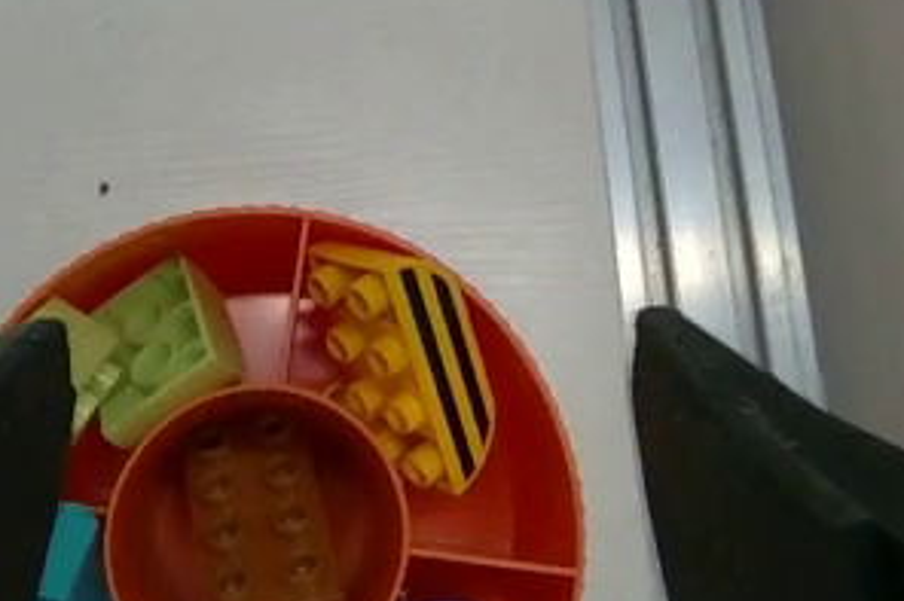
Between the pale green lego near column 175, row 358 and the image centre, which has the smaller pixel x-coordinate, the centre or the object? the object
If this photo were flipped top-to-bottom, would the pale green lego near column 175, row 358 appear to the right or left of the yellow lego near column 410, row 382? left
